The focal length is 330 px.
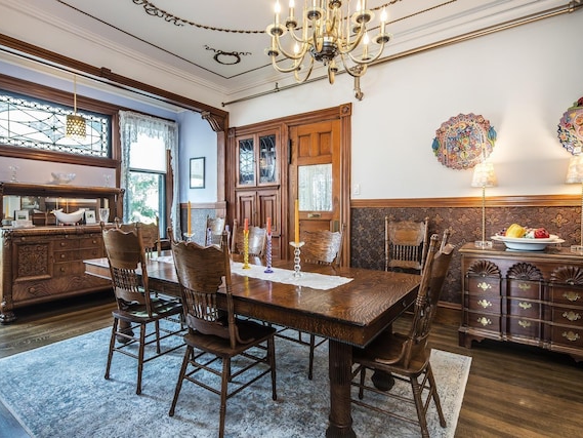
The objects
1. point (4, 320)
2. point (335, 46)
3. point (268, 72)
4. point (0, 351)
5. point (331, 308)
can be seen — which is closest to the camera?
point (331, 308)

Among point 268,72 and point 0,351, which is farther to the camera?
point 268,72

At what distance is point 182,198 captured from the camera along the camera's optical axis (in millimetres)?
5729

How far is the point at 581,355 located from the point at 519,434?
1079mm

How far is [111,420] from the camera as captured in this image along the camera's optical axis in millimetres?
1807

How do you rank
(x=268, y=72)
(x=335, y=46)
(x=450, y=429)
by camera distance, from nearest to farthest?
(x=450, y=429), (x=335, y=46), (x=268, y=72)

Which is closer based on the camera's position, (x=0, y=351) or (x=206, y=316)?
(x=206, y=316)

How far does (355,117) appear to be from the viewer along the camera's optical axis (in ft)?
12.7

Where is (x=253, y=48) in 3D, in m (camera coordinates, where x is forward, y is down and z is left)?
(3.81, -1.95, 0.44)

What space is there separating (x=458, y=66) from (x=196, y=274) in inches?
124

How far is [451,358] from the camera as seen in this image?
8.51 feet

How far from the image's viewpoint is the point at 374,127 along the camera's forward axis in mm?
3738

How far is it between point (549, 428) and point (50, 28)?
15.7 ft

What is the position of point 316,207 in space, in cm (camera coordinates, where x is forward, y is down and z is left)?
(425, -14, -31)

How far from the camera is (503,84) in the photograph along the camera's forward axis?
304 centimetres

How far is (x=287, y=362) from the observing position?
2.50m

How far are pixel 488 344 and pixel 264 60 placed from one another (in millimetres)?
3841

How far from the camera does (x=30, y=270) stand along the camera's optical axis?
3480mm

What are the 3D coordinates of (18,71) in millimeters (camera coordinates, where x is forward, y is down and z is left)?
(3843, -1753, 3242)

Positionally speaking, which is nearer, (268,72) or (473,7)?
(473,7)

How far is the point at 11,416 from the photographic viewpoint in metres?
1.82

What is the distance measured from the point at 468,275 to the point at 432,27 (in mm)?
2395

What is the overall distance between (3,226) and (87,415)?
2.78 metres
